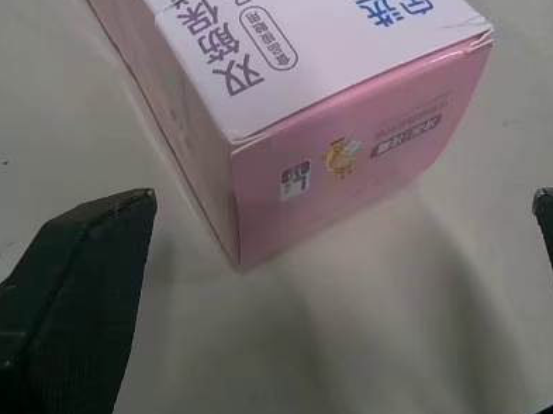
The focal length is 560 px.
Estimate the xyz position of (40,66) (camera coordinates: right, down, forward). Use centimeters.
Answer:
(-6.3, -3.8, 14.7)

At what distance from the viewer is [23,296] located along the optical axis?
0.212ft

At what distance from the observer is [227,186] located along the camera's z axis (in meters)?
0.099

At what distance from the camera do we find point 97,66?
14.8cm

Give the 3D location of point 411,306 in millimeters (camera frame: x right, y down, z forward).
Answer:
(29, 21, 120)

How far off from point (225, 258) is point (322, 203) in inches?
0.97

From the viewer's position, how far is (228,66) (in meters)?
0.094

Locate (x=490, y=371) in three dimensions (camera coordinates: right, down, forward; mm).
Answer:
(44, 33, 113)

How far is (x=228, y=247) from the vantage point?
11.9 centimetres

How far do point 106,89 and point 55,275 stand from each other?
9.0 centimetres

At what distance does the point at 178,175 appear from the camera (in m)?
0.132

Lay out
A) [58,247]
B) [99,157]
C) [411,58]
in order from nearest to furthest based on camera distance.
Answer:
[58,247], [411,58], [99,157]

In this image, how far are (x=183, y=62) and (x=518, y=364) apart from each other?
89mm

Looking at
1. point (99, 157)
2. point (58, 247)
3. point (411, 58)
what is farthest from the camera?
point (99, 157)

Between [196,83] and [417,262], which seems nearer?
[196,83]

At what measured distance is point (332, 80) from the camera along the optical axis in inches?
3.64

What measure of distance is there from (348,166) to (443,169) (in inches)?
1.48

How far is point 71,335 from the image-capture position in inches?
2.63

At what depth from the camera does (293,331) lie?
11.6 centimetres

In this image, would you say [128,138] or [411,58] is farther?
[128,138]

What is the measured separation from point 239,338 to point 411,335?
0.036 meters

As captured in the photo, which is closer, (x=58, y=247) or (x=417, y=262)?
(x=58, y=247)
